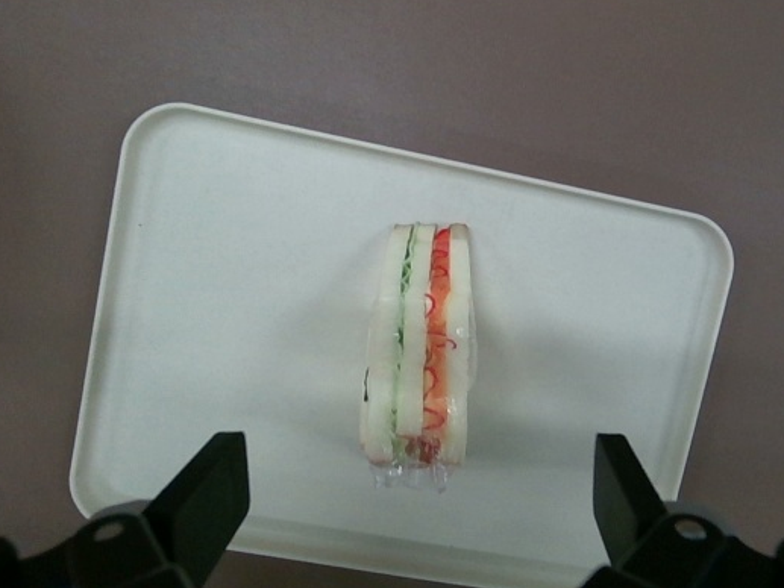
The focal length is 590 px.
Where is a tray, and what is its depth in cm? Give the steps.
Pixel: (586, 261)
Edges: (97, 302), (693, 431)
Apparent size = sqrt((693 - 97)**2 + (431 - 302)**2) = 610 px
Real size ~ 38.6 cm
Distance from the camera = focal length * real size / apparent size = 590 * 38.6 / 610 = 37.3 cm
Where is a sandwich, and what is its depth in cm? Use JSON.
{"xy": [422, 344], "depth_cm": 30.2}
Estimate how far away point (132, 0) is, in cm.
34.3
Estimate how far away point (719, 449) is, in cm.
39.5
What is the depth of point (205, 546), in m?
0.12
